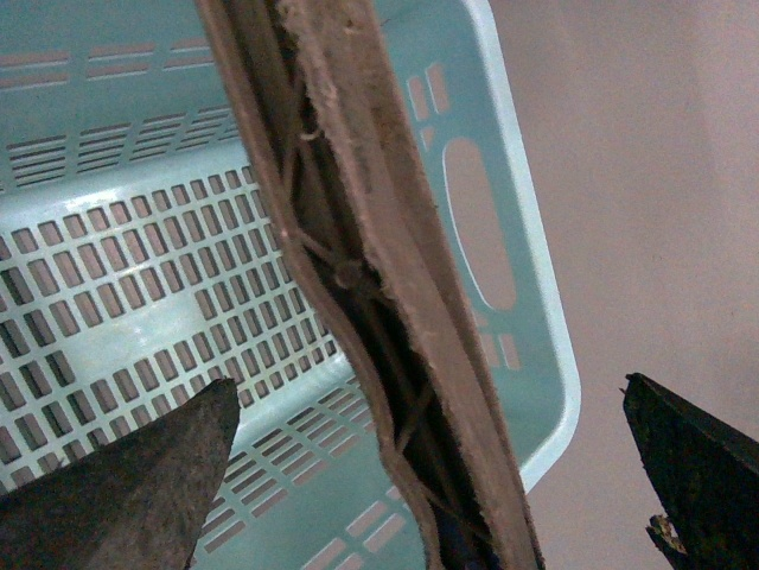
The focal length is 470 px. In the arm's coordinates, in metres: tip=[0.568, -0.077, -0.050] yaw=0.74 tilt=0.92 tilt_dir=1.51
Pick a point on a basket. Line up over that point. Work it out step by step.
Basket: at (148, 287)
Where the gripper would land: (93, 338)
Error right in the image ≈ 0.031 m
Error up in the image ≈ 0.034 m
Image right, in the arm's axes = (cos(yaw), sin(yaw)) = (cos(0.74), sin(0.74)) = (0.738, 0.674)
Image up, in the arm's axes = (-sin(yaw), cos(yaw)) = (-0.674, 0.738)
Move = error right × image right + error up × image up = 0.031 × (0.738, 0.674) + 0.034 × (-0.674, 0.738) = (0.000, 0.046) m
Goal = tip + move = (0.568, -0.077) + (0.000, 0.046) = (0.568, -0.031) m
Distance to move = √(0.000² + 0.046²) = 0.046 m
Already lined up (within 0.02 m)? 0.046 ≥ 0.02, so no
